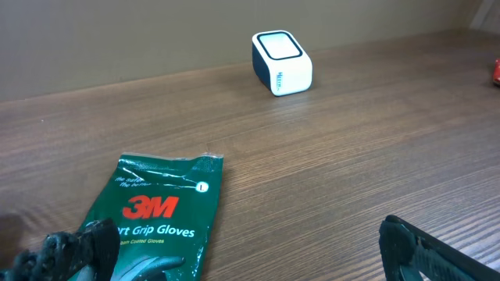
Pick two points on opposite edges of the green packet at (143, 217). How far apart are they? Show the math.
Actual span ≈ 13.6 cm
Edge pixels: (86, 217), (213, 217)
Apparent span = 213 − 86 = 127 px
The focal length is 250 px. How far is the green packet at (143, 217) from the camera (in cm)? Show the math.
Distance from the camera = focal length × actual span / apparent span = 250 × 13.6 / 127 = 26.8 cm
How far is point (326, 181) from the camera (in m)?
0.315
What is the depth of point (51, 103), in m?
0.484
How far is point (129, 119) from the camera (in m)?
0.435
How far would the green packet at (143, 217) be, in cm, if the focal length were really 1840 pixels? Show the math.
Distance from the camera = focal length × actual span / apparent span = 1840 × 13.6 / 127 = 197.0 cm
